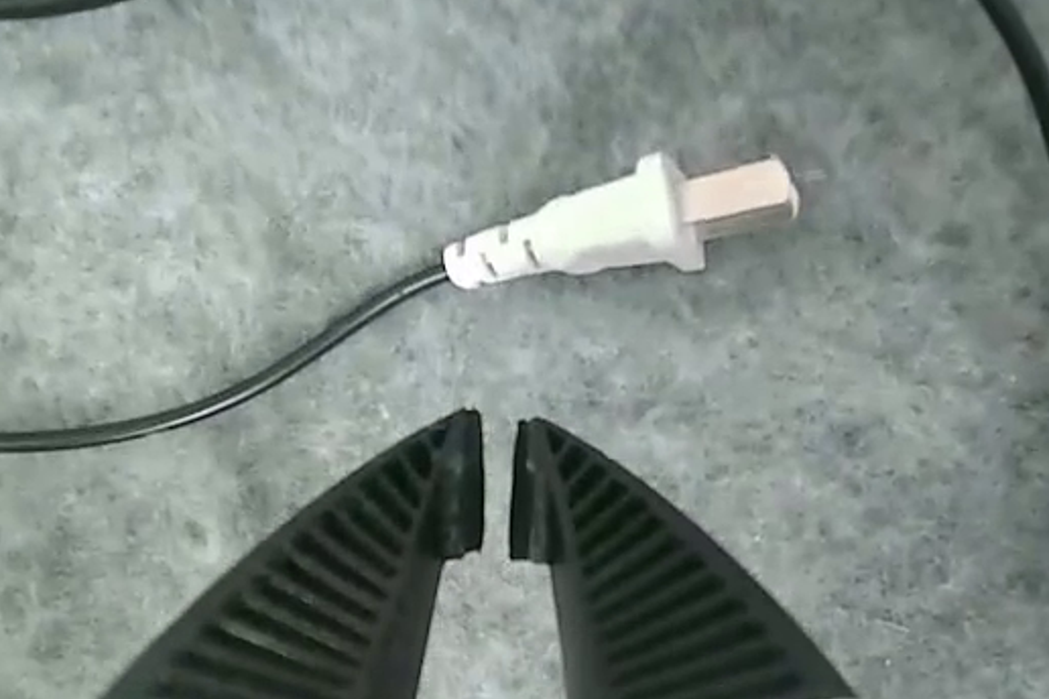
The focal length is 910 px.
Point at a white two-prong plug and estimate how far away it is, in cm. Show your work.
Pixel: (594, 234)
Opposite edges: (496, 226), (798, 202)
Size in the image = √((798 − 496)² + (226 − 202)²) = 303 px
Actual size ≈ 4.7 cm
Depth = focal length × actual size ÷ size in the image = 910 × 4.7 ÷ 303 = 14.1 cm
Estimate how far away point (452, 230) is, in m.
0.152
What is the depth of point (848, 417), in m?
0.152
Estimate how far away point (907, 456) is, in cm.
15.3
